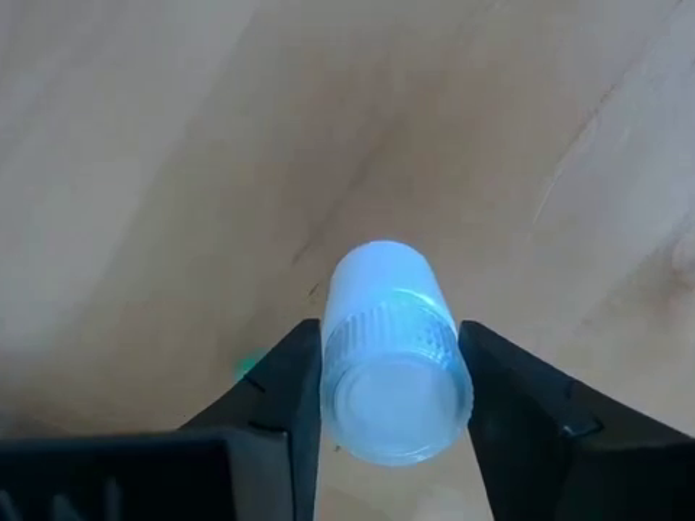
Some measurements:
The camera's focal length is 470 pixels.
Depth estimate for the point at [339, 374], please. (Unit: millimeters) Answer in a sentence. The camera sees the point at [339, 374] at a depth of 91 mm.
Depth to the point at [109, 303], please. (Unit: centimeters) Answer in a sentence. The camera sees the point at [109, 303] at a depth of 15.3 cm.
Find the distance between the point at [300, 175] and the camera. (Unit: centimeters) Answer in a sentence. The depth of the point at [300, 175] is 14.1 cm.
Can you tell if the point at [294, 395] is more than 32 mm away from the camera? yep
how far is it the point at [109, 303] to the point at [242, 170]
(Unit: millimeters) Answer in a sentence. The actual distance between the point at [109, 303] and the point at [242, 170] is close to 63 mm.
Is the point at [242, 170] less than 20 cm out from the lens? yep
